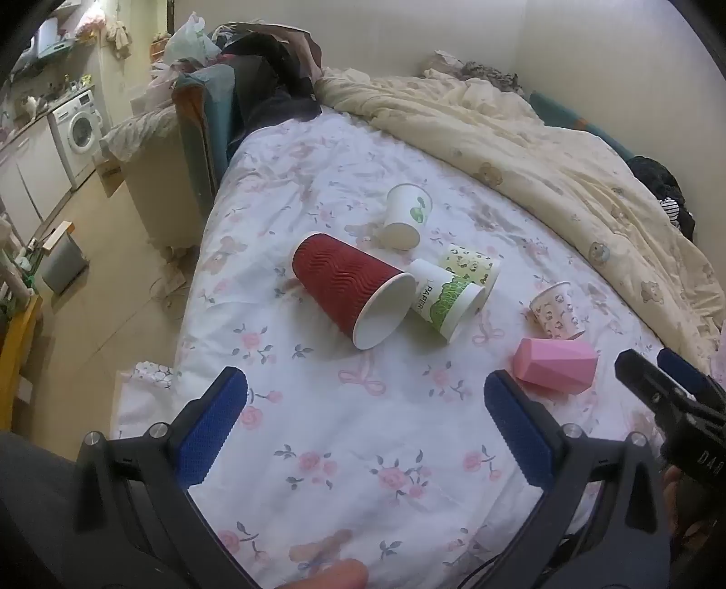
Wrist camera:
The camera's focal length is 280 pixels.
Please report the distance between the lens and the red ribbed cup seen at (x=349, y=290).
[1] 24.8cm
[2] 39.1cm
1
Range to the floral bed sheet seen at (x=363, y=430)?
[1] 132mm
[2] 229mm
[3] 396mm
2
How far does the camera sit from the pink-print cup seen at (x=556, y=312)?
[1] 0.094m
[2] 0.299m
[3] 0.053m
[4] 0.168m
2
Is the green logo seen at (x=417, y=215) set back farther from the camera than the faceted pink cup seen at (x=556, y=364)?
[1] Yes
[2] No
1
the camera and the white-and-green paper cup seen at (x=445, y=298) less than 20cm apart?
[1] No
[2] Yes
1
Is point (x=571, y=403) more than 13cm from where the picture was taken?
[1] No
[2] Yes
2
